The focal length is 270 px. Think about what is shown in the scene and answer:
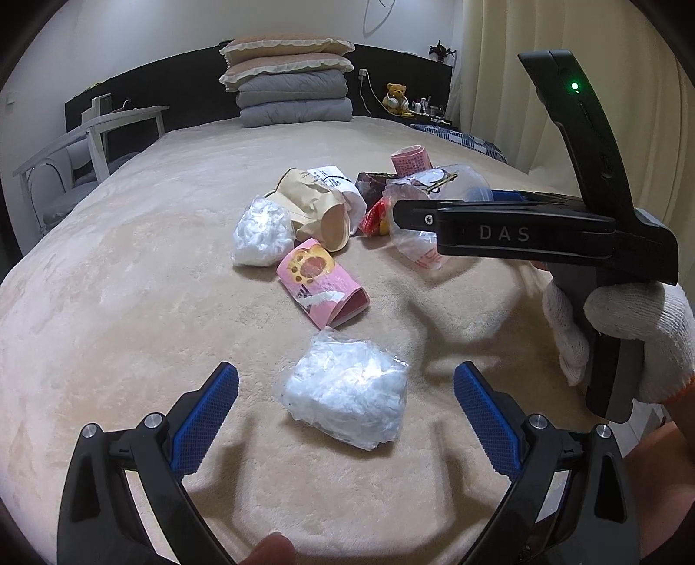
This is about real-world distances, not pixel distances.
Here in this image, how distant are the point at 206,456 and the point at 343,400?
0.269ft

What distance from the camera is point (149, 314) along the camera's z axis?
0.530ft

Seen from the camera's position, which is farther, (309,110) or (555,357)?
(309,110)

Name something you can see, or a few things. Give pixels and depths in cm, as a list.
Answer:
- bed [130, 304]: 16.4 cm

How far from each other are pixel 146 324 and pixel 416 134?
135.8 cm

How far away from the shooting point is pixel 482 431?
0.08 metres

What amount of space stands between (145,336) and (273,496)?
0.14m

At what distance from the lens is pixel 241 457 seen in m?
0.11

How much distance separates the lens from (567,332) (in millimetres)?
116

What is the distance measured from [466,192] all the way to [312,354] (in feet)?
0.49

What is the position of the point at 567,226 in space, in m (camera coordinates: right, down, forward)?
(0.081, -0.024, 0.073)

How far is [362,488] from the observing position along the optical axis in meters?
0.11

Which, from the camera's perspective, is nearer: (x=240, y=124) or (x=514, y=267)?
(x=514, y=267)

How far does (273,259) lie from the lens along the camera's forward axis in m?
0.20

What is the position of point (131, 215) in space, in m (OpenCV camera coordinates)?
(-0.302, -0.104, 0.270)

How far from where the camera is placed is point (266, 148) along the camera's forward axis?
1.871 feet

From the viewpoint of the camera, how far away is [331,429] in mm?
110

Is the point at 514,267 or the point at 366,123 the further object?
the point at 366,123
